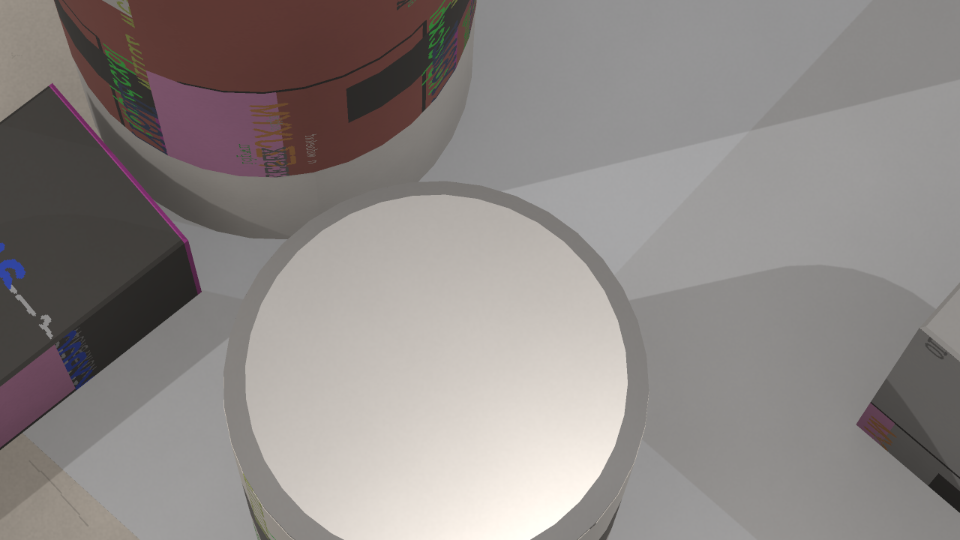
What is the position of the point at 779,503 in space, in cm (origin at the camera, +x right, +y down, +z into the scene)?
(6.4, 5.0, 54.6)

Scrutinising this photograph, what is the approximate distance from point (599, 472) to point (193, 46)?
0.108 meters

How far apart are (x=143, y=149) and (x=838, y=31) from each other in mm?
162

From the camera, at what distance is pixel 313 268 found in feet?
1.457

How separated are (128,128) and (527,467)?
137mm

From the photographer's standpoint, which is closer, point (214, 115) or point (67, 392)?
point (214, 115)

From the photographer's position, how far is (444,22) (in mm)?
498

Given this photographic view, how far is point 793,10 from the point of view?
0.582m

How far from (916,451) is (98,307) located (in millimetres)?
173

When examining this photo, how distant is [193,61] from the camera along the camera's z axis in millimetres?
468

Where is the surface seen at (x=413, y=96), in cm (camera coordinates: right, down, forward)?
(-1.3, -3.5, 51.5)

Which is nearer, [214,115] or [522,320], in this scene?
[522,320]

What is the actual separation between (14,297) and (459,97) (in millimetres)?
107

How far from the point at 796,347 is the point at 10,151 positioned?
0.571ft

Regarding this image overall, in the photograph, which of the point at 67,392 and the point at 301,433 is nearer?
the point at 301,433

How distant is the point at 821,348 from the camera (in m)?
0.557

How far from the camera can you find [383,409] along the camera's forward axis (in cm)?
43.7

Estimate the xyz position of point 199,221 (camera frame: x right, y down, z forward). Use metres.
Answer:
(-0.062, -0.011, 0.560)

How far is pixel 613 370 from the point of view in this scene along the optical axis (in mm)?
440

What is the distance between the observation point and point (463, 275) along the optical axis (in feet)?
1.458

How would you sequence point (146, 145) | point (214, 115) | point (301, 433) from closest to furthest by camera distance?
1. point (301, 433)
2. point (214, 115)
3. point (146, 145)

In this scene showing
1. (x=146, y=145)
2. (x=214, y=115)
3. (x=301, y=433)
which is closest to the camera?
(x=301, y=433)

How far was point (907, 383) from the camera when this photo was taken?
0.509m
